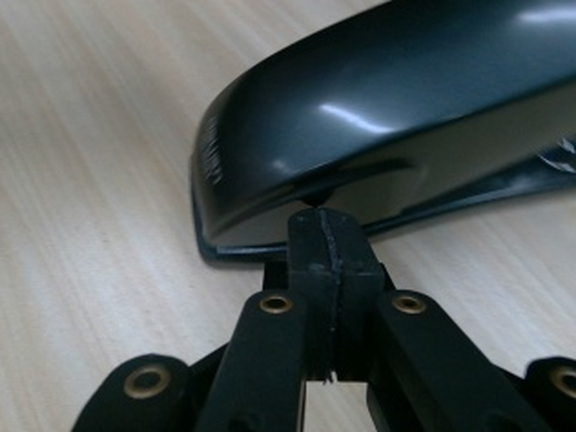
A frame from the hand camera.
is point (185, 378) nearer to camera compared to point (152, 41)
Yes.
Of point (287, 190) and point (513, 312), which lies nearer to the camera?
Point (287, 190).
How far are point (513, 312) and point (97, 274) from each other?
15.6 centimeters.
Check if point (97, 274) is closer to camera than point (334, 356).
No.
